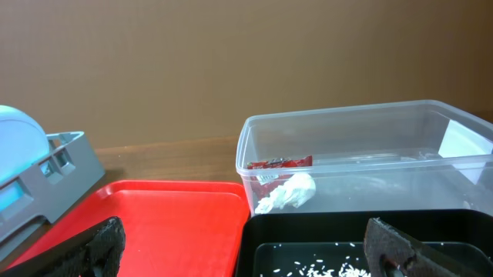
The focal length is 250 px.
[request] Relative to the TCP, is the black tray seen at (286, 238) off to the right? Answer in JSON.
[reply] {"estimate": true}
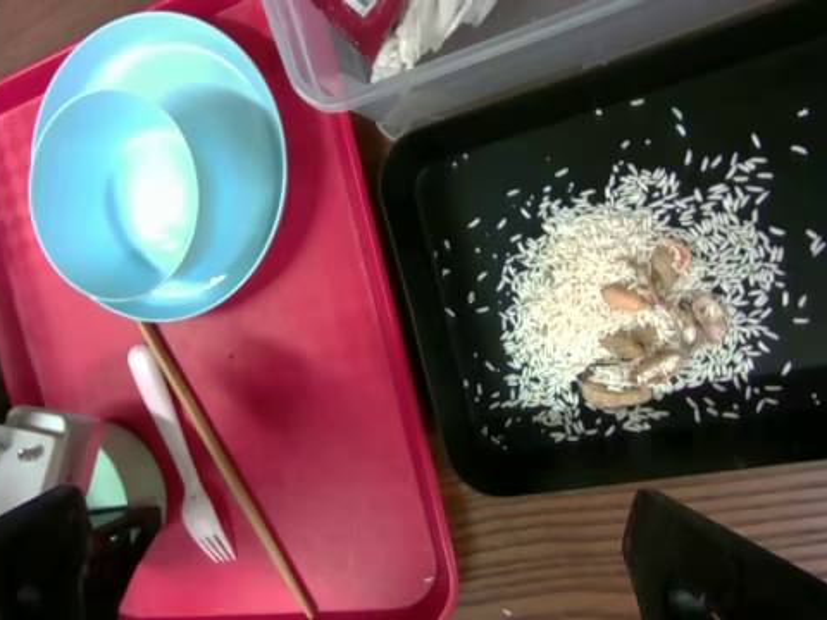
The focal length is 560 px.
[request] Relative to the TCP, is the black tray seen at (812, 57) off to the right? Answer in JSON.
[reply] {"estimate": true}
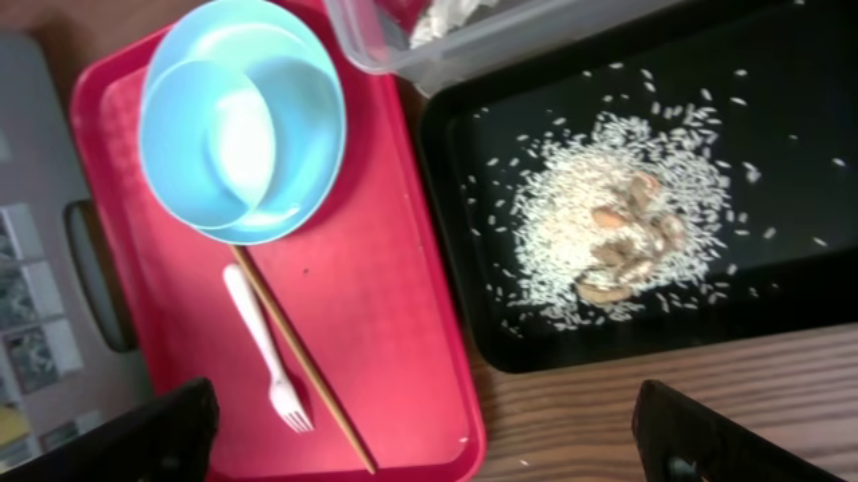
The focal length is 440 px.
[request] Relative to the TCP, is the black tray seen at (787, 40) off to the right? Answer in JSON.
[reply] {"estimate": true}
